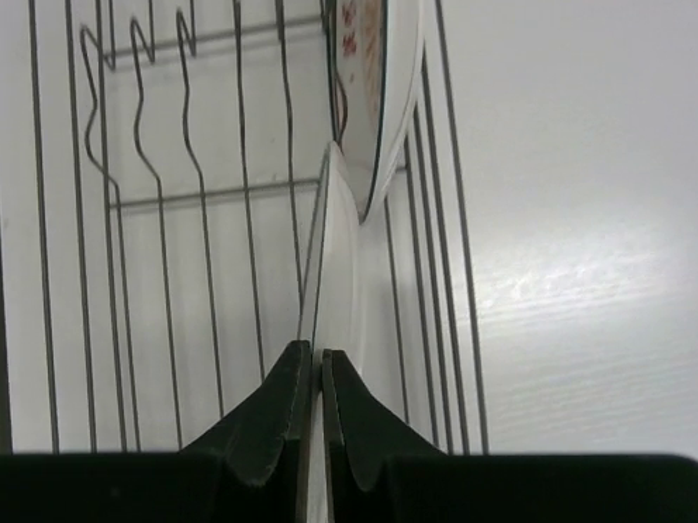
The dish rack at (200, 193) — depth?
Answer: 15.2 inches.
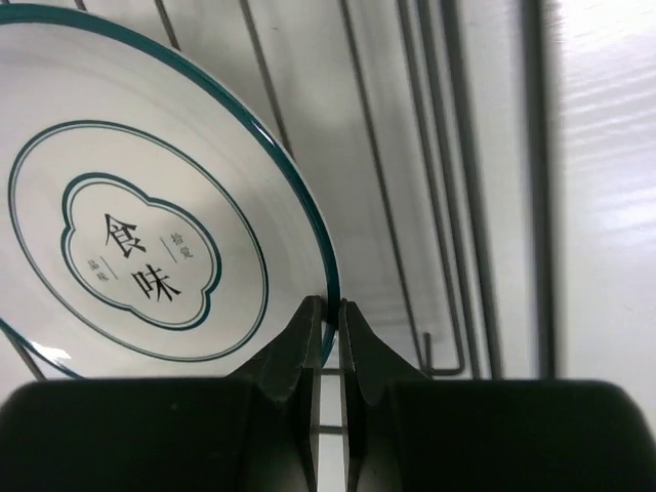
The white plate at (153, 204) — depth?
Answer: 5.9 inches.
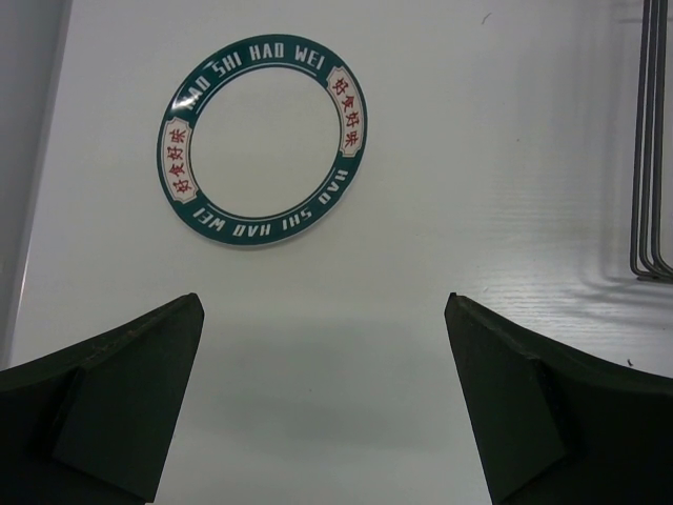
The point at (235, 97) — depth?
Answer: 14.1 inches.
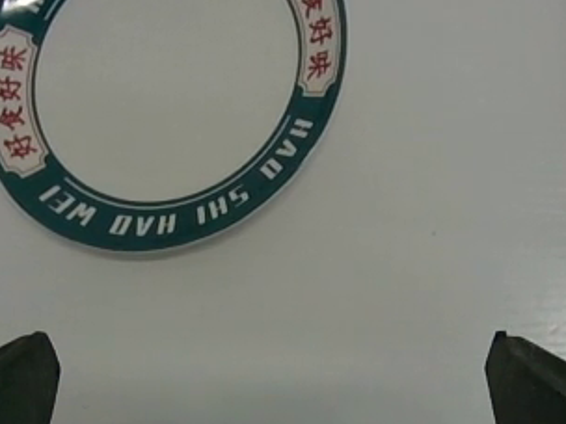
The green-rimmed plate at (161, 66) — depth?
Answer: 13.9 inches.
